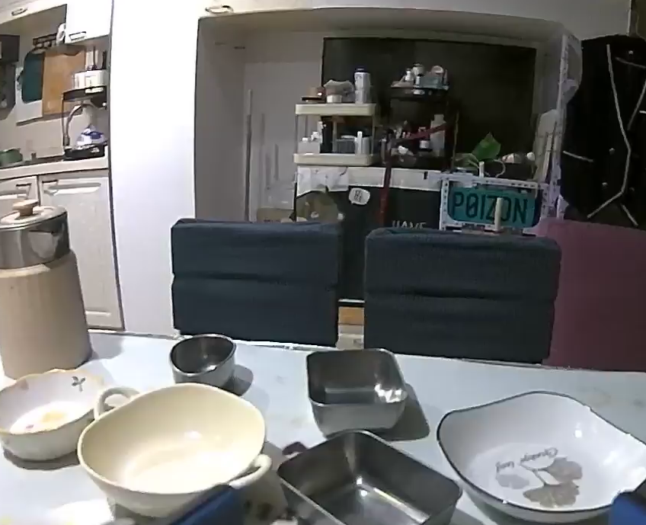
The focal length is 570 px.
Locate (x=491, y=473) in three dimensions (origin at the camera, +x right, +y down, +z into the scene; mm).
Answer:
(135, 170, 422)

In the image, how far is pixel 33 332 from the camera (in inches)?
26.78

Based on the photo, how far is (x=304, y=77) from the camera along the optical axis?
275.1 cm

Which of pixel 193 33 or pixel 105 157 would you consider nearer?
pixel 193 33

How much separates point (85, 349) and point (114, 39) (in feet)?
7.148

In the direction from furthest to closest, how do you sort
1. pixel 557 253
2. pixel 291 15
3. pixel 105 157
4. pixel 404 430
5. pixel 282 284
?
pixel 105 157 → pixel 291 15 → pixel 282 284 → pixel 557 253 → pixel 404 430

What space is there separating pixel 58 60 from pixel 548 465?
3.438m

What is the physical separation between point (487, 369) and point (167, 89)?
2155 millimetres

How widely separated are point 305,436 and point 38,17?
3.125m

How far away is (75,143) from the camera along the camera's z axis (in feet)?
9.176

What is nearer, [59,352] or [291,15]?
[59,352]

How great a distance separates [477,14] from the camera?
197.9cm

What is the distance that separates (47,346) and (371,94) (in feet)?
6.331

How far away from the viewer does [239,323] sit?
4.190ft

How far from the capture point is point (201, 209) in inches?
101.16

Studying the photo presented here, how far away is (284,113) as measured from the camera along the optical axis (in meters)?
2.829

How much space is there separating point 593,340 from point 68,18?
2861mm

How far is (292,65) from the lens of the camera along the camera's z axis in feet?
9.037

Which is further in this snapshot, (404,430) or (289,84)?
(289,84)

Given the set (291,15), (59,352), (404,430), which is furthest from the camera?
(291,15)

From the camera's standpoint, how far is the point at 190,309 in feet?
4.316

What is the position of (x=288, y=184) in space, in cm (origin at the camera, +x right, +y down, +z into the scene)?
(-18.4, -40.4, 289.8)

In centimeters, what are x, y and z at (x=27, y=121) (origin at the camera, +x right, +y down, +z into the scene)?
(-190.0, -95.7, 318.8)
